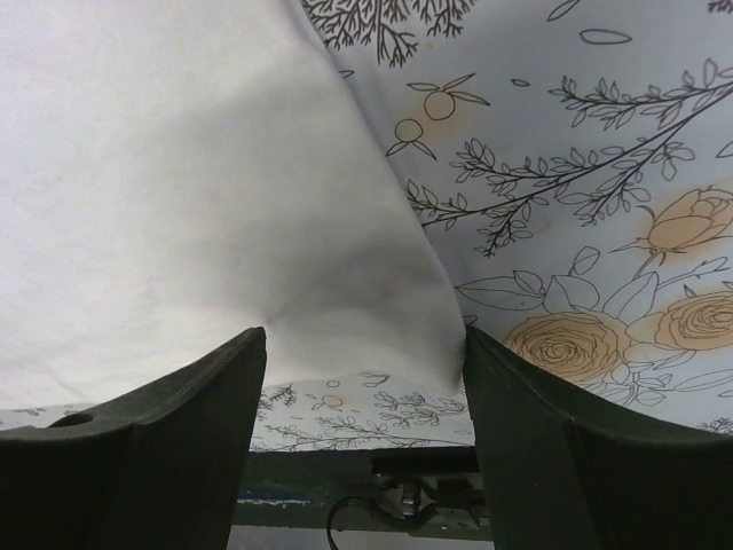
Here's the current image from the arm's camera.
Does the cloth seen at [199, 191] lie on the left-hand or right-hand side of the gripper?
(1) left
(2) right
1
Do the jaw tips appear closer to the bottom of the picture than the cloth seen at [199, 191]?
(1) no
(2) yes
2
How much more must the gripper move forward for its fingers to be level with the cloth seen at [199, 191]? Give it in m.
0.016 meters
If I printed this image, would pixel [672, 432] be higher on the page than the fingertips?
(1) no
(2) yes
1
